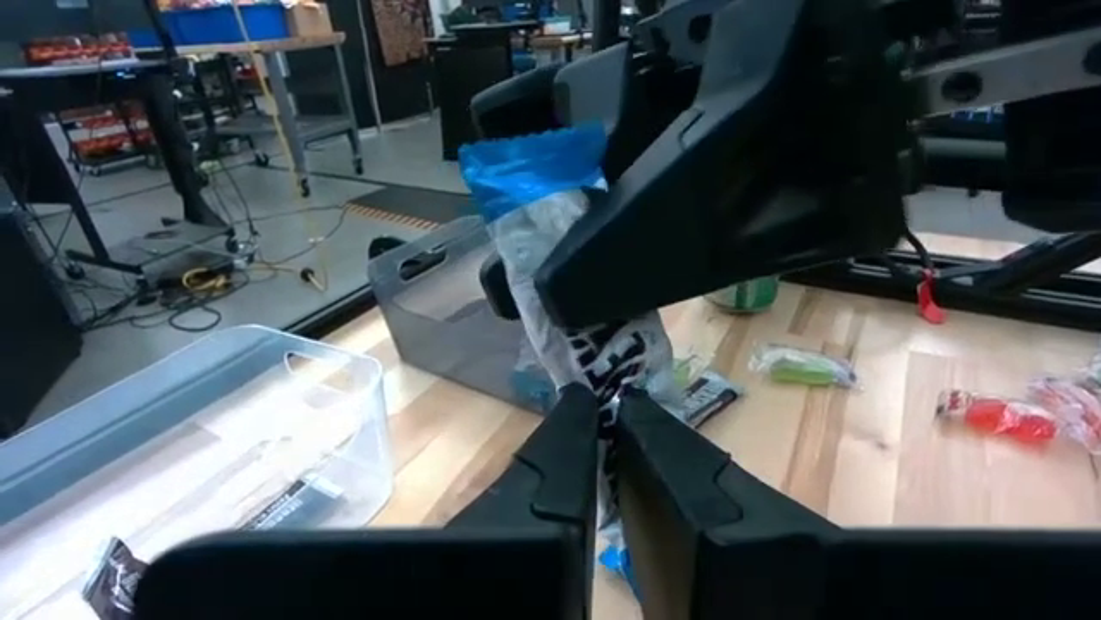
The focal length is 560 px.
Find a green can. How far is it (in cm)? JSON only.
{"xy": [747, 298], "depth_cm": 47.1}
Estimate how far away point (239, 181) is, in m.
4.214
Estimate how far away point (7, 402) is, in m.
1.749
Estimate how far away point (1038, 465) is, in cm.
31.3
